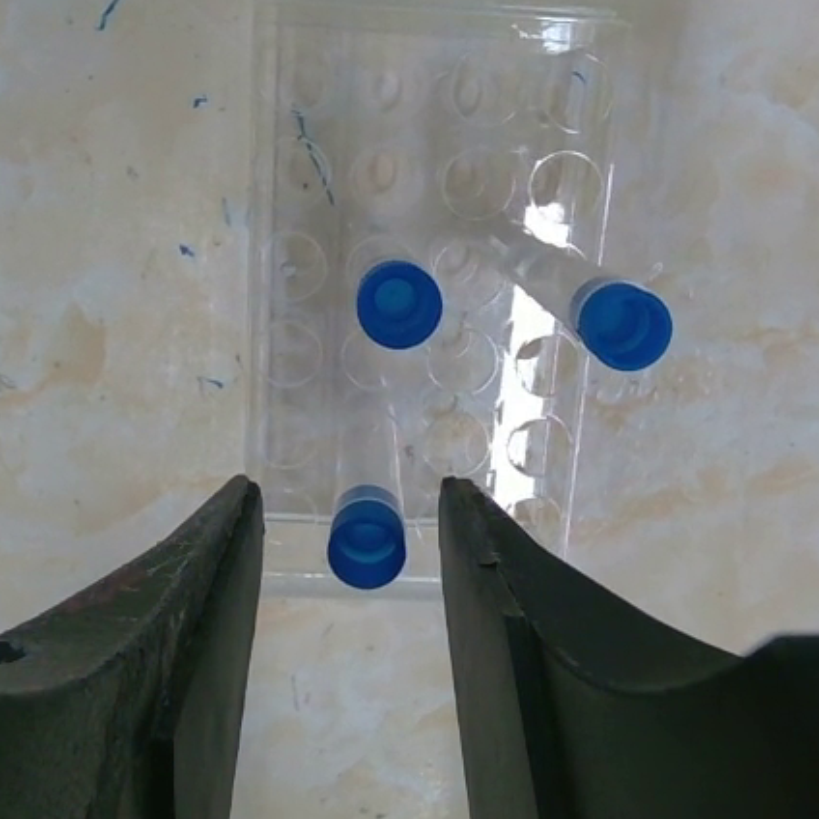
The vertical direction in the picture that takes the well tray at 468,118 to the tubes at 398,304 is down.
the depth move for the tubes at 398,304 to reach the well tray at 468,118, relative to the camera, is farther
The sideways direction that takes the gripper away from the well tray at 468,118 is left.
